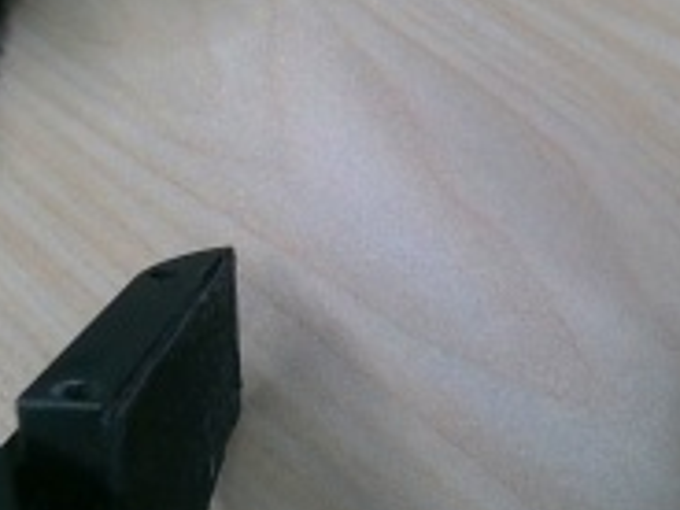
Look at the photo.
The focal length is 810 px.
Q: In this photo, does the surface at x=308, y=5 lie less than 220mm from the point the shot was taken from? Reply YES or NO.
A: YES
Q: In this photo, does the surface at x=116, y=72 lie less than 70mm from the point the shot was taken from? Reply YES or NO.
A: NO
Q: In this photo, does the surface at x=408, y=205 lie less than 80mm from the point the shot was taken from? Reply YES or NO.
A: NO
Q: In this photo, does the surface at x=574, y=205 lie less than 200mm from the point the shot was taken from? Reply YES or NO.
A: YES
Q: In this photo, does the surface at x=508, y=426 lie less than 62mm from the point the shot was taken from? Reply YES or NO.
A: NO
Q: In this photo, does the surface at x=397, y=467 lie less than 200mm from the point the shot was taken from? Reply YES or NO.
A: YES
